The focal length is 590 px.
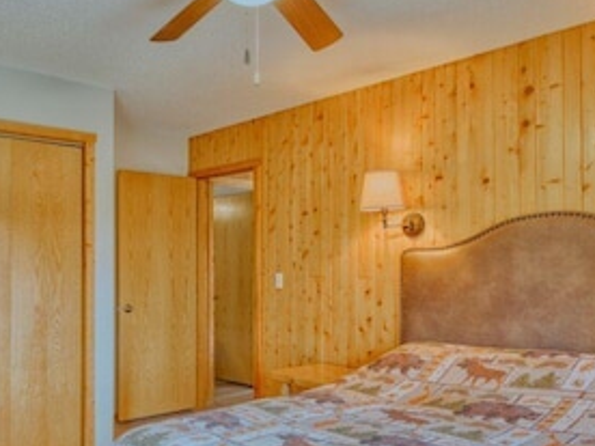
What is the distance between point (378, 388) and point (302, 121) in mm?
2136

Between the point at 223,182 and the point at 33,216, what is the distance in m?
2.71

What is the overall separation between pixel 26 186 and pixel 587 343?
3065 millimetres

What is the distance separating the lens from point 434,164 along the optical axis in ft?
11.9

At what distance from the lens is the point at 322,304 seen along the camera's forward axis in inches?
158

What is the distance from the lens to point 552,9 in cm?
301

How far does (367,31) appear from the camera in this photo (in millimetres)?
3132

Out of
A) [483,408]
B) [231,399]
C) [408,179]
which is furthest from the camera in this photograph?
[231,399]

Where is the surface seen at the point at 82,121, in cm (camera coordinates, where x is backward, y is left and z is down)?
(-363, 138, -64)

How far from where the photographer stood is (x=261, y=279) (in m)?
4.42

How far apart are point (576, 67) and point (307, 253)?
183 centimetres

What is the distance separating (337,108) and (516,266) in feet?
5.18

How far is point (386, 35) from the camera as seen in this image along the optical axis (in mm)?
3197

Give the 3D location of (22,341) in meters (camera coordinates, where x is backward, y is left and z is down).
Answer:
(-3.23, 1.65, 0.71)

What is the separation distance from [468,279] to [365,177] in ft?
2.72

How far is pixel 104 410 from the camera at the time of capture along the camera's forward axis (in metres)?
3.58

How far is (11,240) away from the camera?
3237 mm

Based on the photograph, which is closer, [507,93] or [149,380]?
[507,93]

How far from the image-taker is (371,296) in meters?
3.76

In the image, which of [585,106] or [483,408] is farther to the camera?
[585,106]

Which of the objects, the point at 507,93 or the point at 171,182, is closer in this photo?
the point at 507,93

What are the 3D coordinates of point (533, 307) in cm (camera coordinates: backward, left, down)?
(-307, -111, 43)

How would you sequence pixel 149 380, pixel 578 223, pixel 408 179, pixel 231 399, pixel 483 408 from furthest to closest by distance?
pixel 231 399 > pixel 149 380 > pixel 408 179 > pixel 578 223 > pixel 483 408
